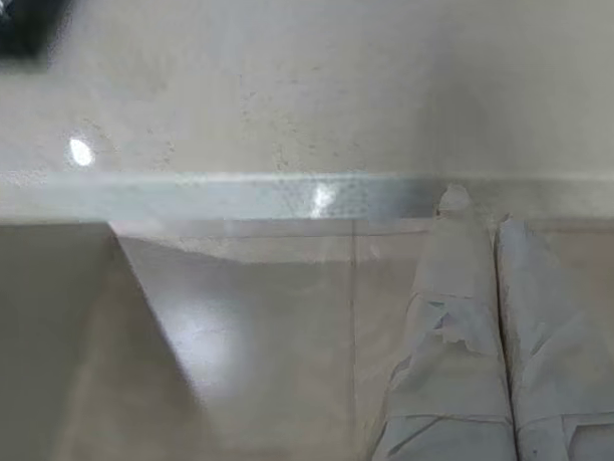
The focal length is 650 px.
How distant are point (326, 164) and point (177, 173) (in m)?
0.084

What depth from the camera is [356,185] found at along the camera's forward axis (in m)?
0.373

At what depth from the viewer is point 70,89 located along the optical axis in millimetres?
434

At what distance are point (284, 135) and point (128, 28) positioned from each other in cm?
14.2

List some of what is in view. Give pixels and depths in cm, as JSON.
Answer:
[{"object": "tray", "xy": [32, 16], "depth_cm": 47.7}]

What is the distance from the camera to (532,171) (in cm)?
37.1

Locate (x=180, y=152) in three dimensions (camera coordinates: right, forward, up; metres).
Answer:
(-0.070, 0.398, 0.044)

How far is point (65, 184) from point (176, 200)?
59mm

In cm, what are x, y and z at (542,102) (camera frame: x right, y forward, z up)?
(15.1, 40.1, 8.3)

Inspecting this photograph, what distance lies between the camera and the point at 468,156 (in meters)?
0.381

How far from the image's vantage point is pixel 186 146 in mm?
400

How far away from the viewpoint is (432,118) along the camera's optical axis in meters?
0.399

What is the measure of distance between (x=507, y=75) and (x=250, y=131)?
169mm

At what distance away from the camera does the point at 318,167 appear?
1.255 feet

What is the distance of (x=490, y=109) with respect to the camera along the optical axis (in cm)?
40.1
